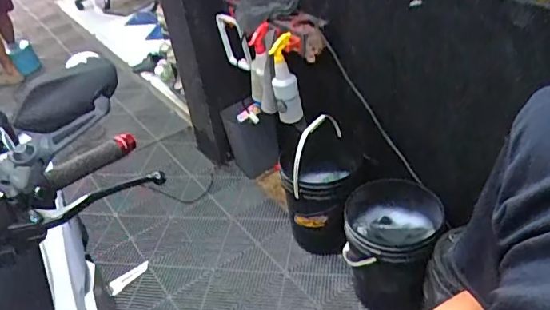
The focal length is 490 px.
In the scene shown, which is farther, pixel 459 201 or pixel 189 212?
pixel 189 212

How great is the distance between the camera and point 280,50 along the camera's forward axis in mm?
1465

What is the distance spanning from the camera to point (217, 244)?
6.173 feet

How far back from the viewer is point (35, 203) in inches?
23.88

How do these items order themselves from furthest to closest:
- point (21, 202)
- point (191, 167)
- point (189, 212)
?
point (191, 167), point (189, 212), point (21, 202)

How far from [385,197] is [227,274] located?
24.90 inches

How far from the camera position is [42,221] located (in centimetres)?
59.6

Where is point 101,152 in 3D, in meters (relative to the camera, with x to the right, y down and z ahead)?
(-0.254, -0.004, 0.714)

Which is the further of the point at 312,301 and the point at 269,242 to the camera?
the point at 269,242

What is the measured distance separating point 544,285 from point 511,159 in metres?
0.087

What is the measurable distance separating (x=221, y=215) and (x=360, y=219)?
660 millimetres

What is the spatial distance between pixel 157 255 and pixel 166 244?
7.0 cm

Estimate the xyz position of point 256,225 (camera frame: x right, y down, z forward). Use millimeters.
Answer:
(-75, 281, 1945)

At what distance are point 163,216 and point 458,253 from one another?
1.776 m

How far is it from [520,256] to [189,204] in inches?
74.73

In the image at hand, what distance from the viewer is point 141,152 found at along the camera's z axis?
2.373 metres

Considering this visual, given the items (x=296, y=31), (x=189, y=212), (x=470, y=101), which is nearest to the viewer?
(x=470, y=101)

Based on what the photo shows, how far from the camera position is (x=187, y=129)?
8.036ft

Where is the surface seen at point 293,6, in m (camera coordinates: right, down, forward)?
(0.062, -0.490, 1.619)

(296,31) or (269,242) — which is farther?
(269,242)

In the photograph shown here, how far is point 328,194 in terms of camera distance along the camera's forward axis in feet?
5.316

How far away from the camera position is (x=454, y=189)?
1367 mm

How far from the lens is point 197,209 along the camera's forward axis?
205.9cm
